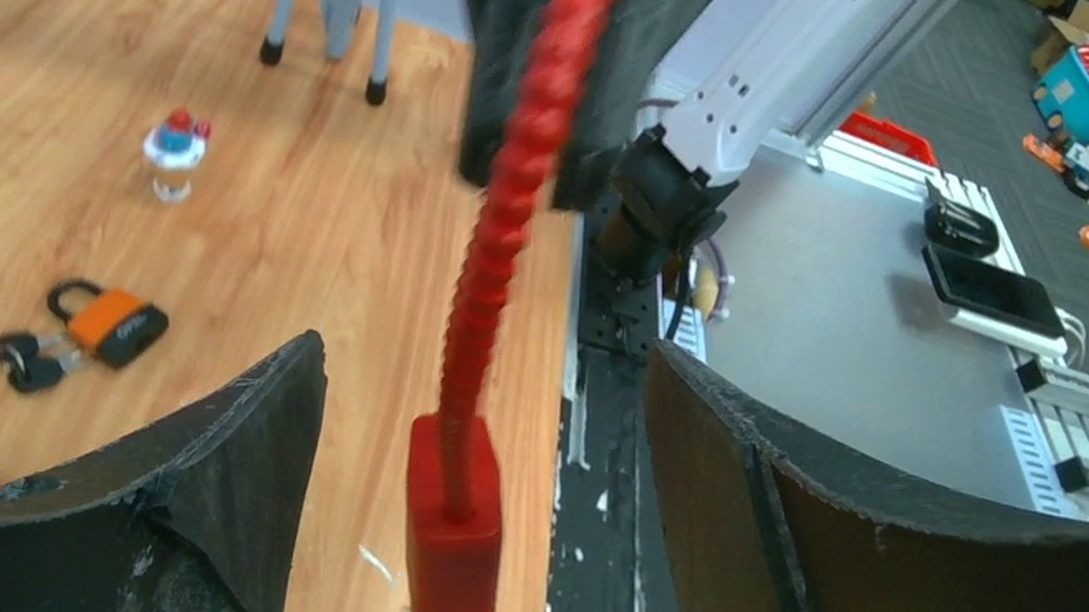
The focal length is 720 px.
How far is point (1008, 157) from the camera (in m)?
2.898
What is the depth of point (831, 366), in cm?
66.2
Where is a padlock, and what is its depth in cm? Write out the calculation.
Location: (119, 323)
Opposite edges: (88, 350), (118, 290)
Apparent size = sqrt((118 - 88)^2 + (350 - 290)^2) = 67 px
True size: about 4.2 cm
Distance from the camera = focal length * true size / apparent size = 720 * 4.2 / 67 = 45.1 cm
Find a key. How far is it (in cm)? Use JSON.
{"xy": [37, 374], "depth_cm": 42.7}
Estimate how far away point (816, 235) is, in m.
0.773
